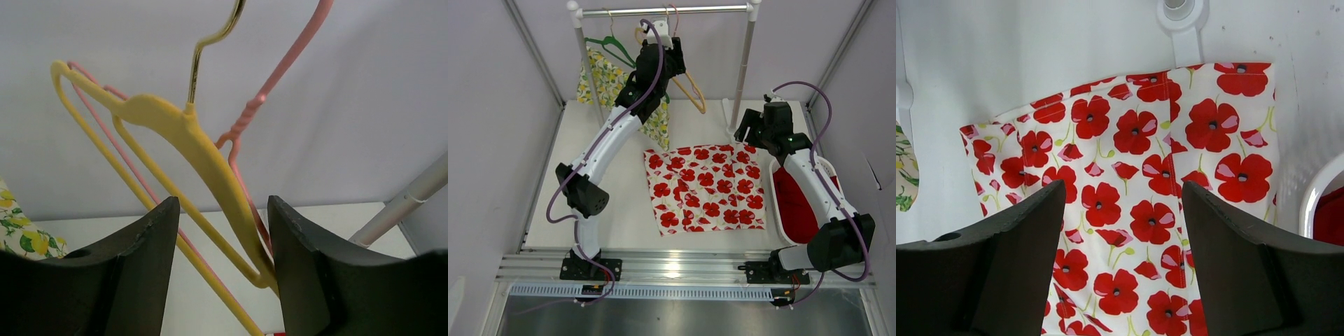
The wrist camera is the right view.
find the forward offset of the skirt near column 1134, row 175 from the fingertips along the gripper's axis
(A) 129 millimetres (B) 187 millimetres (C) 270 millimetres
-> (A) 129 millimetres
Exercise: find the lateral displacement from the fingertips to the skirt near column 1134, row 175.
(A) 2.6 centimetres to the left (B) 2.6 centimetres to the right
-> (B) 2.6 centimetres to the right
